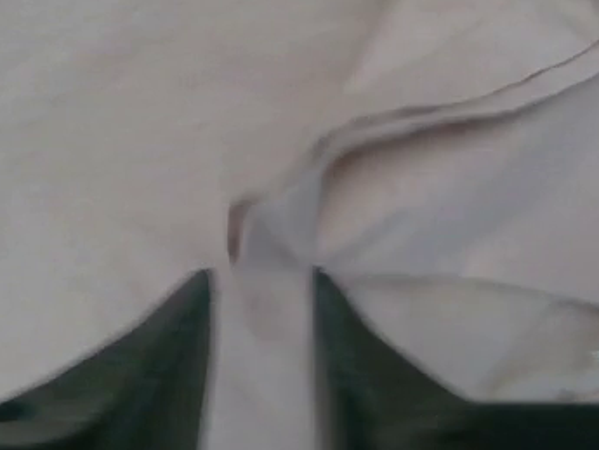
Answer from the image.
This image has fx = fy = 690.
[INFO] pixel x=382, y=99 depth (from camera) (centimetres): 21.4
[INFO] depth of pixel x=473, y=322 (centimetres): 24.2
[INFO] pixel x=77, y=195 z distance from camera (centimetres): 23.0
